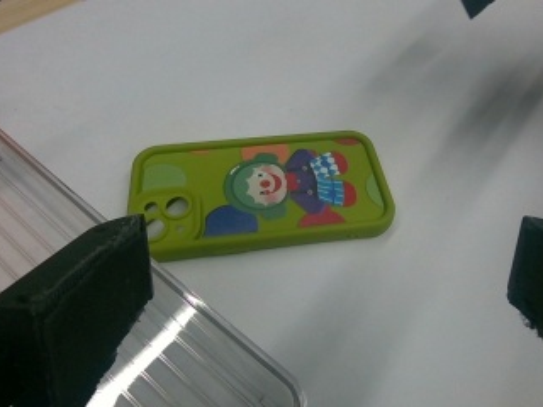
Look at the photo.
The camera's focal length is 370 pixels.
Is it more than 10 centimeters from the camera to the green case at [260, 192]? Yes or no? Yes.
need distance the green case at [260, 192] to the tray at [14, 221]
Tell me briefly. Approximately 14.1 centimeters.
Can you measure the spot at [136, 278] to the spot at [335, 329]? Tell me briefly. Around 12.8 centimeters.
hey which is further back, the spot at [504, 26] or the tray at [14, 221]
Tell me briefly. That would be the spot at [504, 26].
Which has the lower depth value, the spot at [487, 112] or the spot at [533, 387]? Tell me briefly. It's the spot at [533, 387].
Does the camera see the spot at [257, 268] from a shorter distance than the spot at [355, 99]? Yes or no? Yes.
